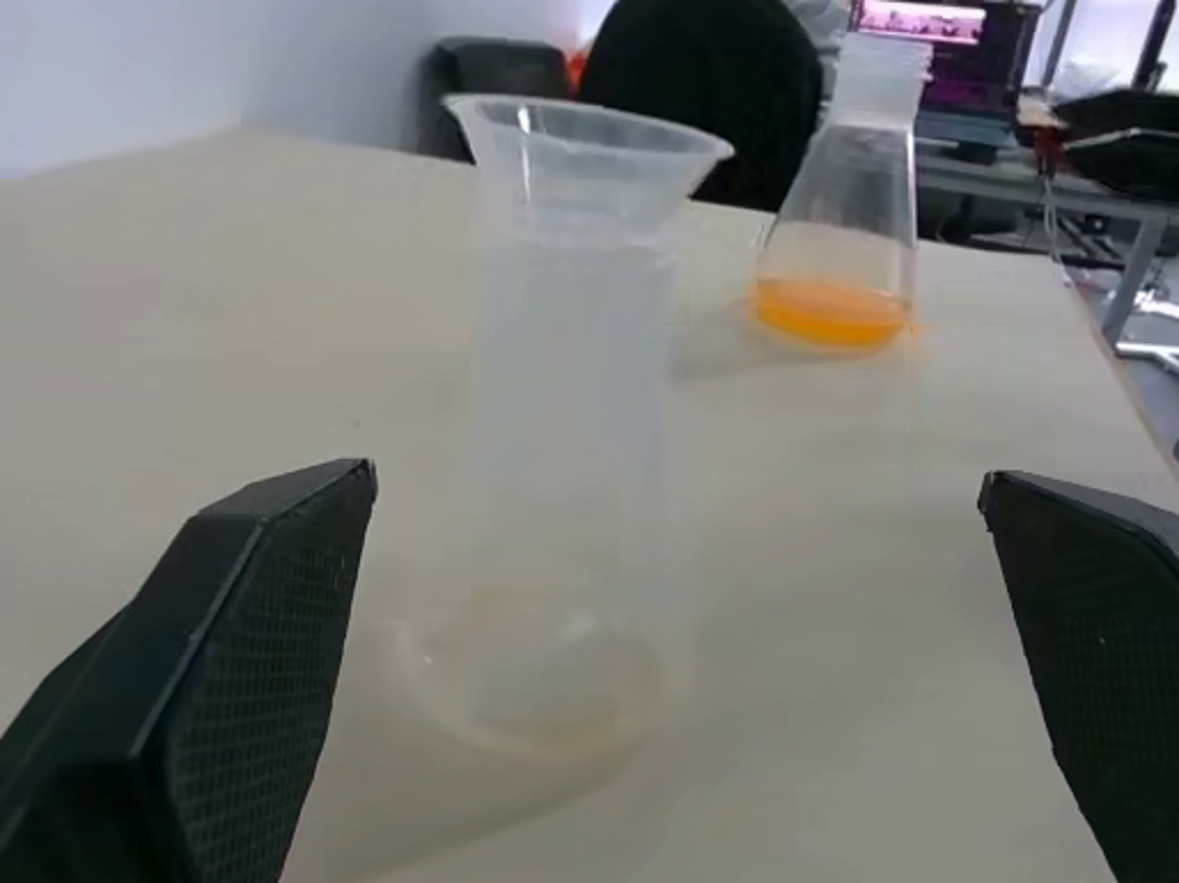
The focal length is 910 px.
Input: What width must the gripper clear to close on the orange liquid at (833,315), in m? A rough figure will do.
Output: About 0.03 metres
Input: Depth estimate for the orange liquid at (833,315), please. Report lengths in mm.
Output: About 484 millimetres
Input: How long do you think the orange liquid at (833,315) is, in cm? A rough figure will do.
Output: About 8 centimetres
